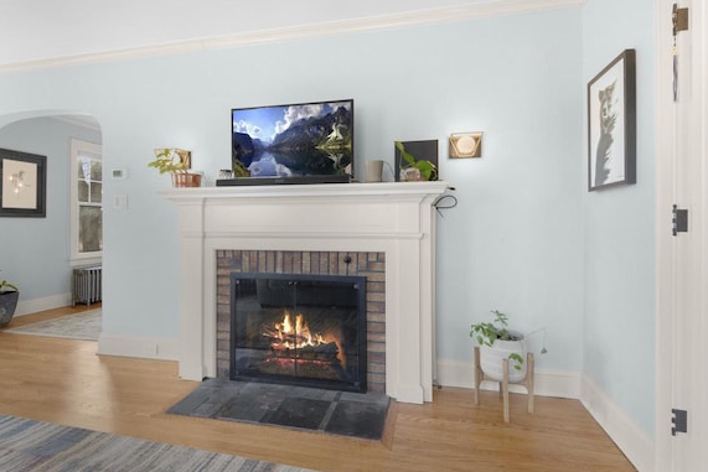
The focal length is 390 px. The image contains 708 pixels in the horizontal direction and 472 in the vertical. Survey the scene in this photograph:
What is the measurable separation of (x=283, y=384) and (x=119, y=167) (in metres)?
2.23

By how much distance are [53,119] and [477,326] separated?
564cm

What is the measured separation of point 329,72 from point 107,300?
2.59 m

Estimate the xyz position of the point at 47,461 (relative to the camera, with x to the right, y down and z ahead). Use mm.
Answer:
(-1417, 1044, 1785)

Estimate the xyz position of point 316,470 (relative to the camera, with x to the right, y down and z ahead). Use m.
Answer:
(-0.17, 1.05, 1.74)

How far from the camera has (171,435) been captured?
2.03 meters

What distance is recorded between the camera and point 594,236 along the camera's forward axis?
2308 millimetres

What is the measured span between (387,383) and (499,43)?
2306 millimetres

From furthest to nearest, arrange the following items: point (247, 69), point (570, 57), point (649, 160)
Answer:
point (247, 69) > point (570, 57) > point (649, 160)

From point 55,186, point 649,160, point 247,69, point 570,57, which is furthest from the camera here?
point 55,186

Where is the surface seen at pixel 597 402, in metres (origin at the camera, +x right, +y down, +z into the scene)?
(1.37, 0.94, 2.22)

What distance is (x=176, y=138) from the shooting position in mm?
3111

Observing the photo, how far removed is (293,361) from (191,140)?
6.15 ft

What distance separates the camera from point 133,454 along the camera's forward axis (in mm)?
1853

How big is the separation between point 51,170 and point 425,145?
16.3 feet

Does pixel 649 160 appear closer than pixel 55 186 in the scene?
Yes

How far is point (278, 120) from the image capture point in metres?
2.73

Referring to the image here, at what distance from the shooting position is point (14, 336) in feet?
12.4

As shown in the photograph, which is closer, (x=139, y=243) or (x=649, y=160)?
(x=649, y=160)

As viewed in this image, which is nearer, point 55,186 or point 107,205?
point 107,205

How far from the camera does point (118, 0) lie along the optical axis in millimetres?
2456

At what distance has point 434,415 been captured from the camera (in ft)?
7.39

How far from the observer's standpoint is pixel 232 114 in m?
2.81
